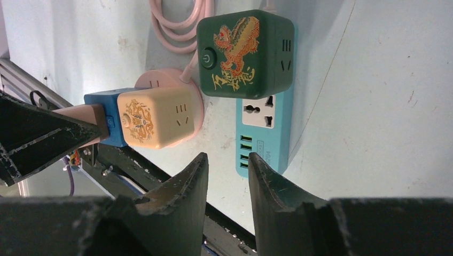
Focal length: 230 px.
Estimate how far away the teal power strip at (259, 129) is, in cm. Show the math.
Real size ~ 5.5 cm
Edges: (236, 129), (290, 130)
Size in the image = sqrt((290 - 236)**2 + (130 - 129)**2) = 54 px
Depth = focal length * real size / size in the image = 230 * 5.5 / 54 = 23.4 cm
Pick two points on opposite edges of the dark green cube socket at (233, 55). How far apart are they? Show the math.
Real size ~ 7.2 cm
Edges: (198, 57), (293, 52)
Size in the image = sqrt((293 - 198)**2 + (57 - 52)**2) = 95 px
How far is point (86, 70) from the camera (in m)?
0.400
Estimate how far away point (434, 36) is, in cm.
16.7
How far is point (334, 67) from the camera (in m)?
0.205
